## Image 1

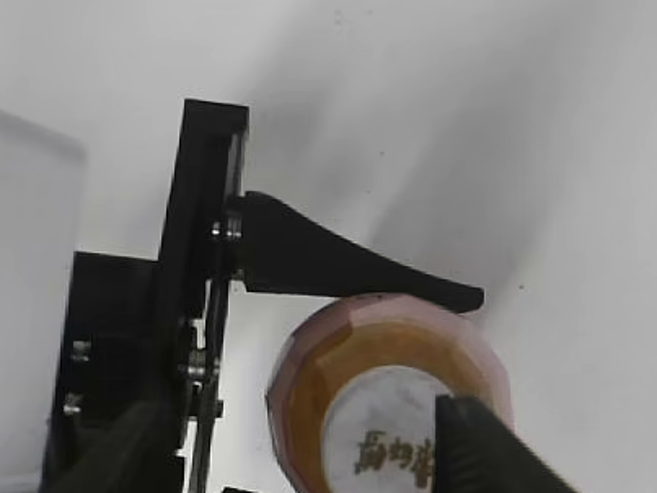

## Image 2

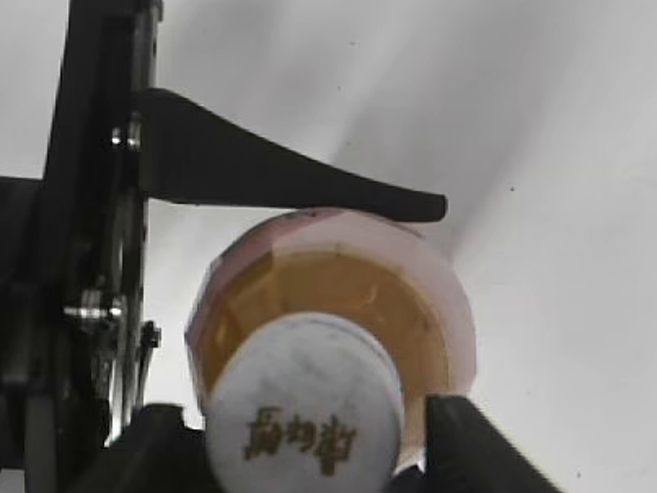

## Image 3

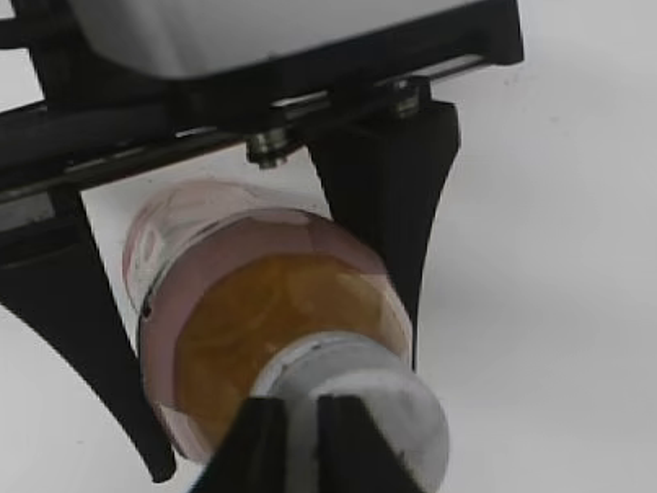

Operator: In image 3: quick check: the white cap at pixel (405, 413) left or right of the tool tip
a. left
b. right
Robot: b. right
